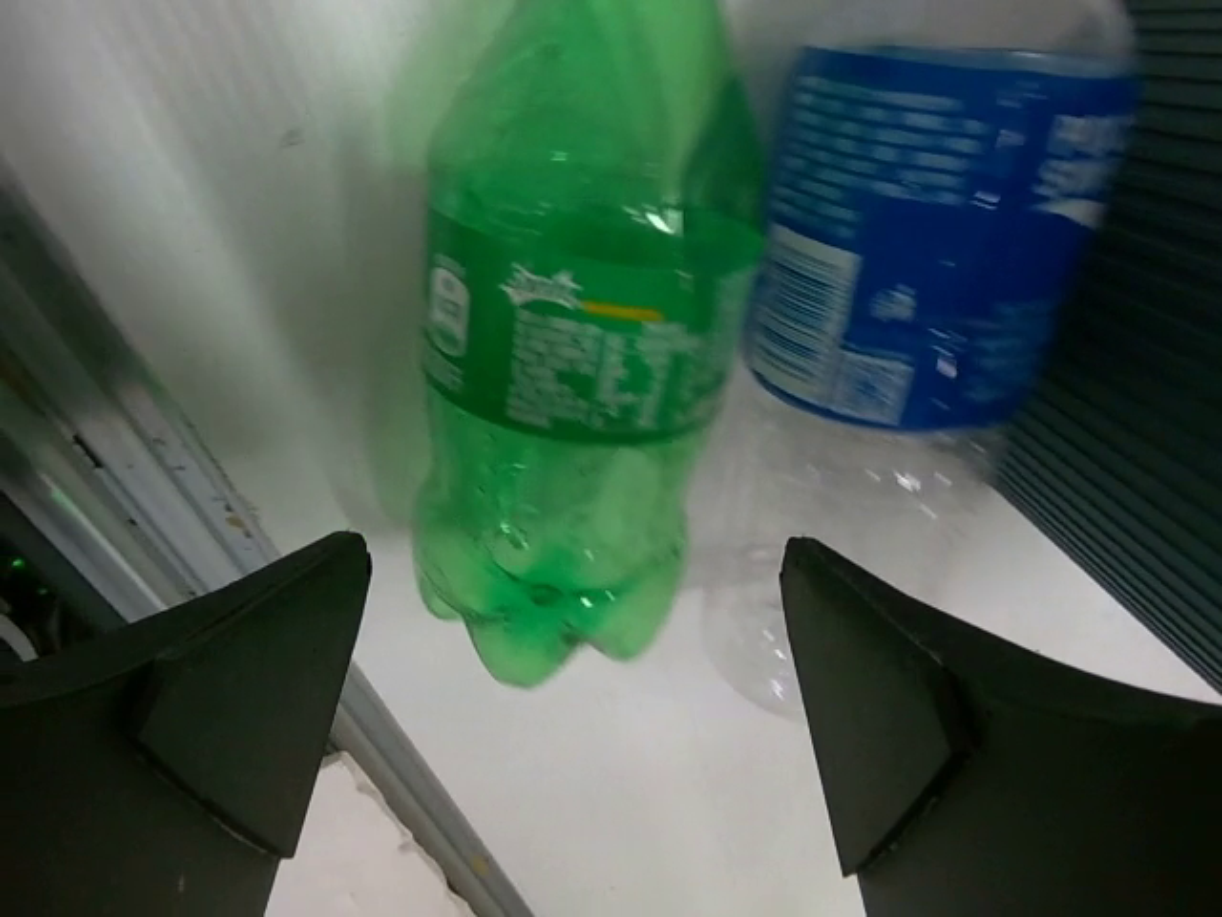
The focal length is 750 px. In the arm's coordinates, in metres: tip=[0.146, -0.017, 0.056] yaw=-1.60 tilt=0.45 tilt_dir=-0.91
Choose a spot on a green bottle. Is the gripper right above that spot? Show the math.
Green bottle: at (625, 262)
Going straight down, the gripper lands at: (568, 548)
Error right in the image ≈ 0.010 m
Error up in the image ≈ 0.058 m
Image right, in the arm's axes = (cos(yaw), sin(yaw)) = (cos(-1.60), sin(-1.60)) = (-0.029, -1.000)
Image up, in the arm's axes = (-sin(yaw), cos(yaw)) = (1.000, -0.029)
Move = error right × image right + error up × image up = 0.010 × (-0.029, -1.000) + 0.058 × (1.000, -0.029) = (0.058, -0.012) m
Goal = tip + move = (0.146, -0.017) + (0.058, -0.012) = (0.204, -0.029) m
Distance to move = √(0.058² + (-0.012)²) = 0.059 m
Lined up (within 0.02 m)? 0.059 ≥ 0.02, so no
